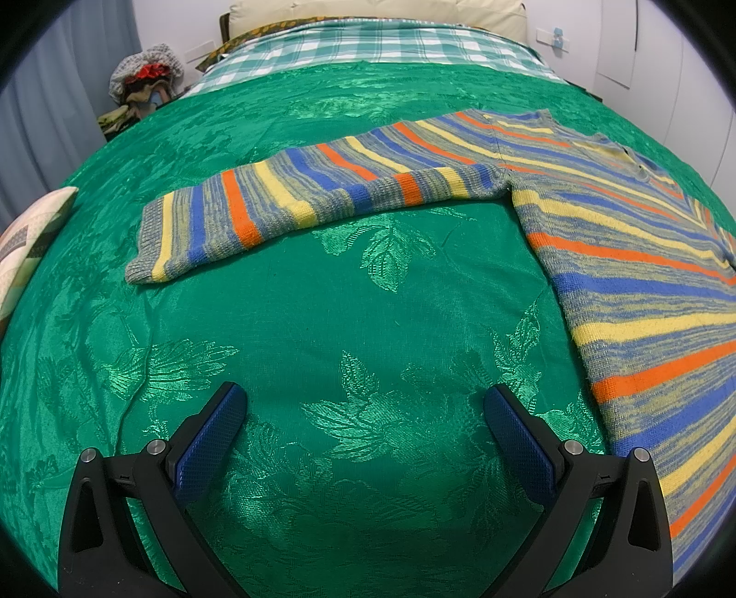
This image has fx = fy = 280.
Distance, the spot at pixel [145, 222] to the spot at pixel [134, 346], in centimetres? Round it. 11 centimetres
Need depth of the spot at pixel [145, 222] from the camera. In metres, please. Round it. 0.16 metres
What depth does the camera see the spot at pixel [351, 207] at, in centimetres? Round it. 14 centimetres
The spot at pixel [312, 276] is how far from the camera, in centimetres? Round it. 12 centimetres
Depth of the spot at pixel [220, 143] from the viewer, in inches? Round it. 10 inches
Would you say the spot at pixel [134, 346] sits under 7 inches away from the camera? yes
